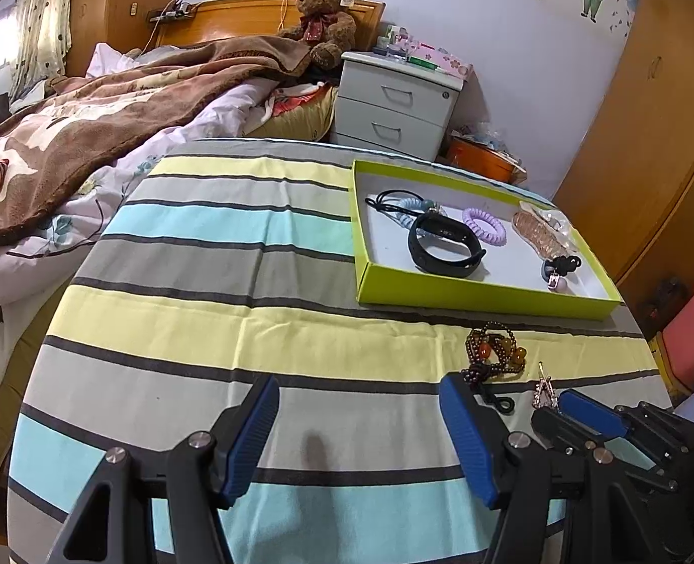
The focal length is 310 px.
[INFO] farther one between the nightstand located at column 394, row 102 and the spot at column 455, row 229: the nightstand located at column 394, row 102
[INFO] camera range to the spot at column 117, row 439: 11.1 cm
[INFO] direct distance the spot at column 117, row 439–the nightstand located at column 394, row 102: 105.1 cm
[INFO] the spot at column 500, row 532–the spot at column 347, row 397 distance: 11.8 cm
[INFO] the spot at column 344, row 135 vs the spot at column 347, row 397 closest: the spot at column 347, row 397
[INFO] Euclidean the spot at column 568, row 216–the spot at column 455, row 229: 114.4 cm
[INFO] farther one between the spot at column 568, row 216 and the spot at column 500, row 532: the spot at column 568, row 216
